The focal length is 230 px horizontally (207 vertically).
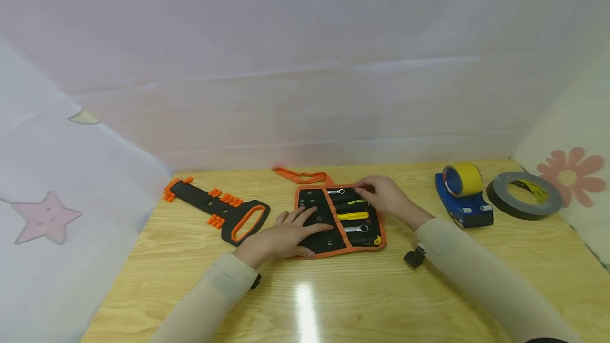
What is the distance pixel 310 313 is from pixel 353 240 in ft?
0.560

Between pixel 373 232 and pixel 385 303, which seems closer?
pixel 385 303

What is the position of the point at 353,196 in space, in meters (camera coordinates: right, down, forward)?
(0.101, 0.070, 0.560)

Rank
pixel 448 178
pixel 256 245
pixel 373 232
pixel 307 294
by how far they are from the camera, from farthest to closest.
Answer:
pixel 448 178 → pixel 373 232 → pixel 307 294 → pixel 256 245

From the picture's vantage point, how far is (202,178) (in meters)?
0.655

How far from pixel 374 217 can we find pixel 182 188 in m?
0.517

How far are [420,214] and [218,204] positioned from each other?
0.474 m

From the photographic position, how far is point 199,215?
57.5 centimetres

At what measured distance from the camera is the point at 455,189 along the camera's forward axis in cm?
55.0

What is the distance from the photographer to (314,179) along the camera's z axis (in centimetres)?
60.9

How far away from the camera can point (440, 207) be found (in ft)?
1.815

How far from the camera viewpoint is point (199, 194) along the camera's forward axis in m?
0.613

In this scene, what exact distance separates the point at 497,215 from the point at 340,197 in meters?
0.358

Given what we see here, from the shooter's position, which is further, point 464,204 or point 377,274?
point 464,204

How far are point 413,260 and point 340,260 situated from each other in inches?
5.56

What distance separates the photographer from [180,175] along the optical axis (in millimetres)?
663

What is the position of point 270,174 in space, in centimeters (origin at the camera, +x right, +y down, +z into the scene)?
(-11.7, 1.1, 64.3)

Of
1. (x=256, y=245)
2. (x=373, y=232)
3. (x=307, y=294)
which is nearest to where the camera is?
(x=256, y=245)

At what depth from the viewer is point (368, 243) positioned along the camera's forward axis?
474mm

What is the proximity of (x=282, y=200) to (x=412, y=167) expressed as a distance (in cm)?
36.5

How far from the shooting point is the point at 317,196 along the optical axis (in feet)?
1.896

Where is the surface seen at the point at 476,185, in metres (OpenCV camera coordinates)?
(0.357, 0.035, 0.494)
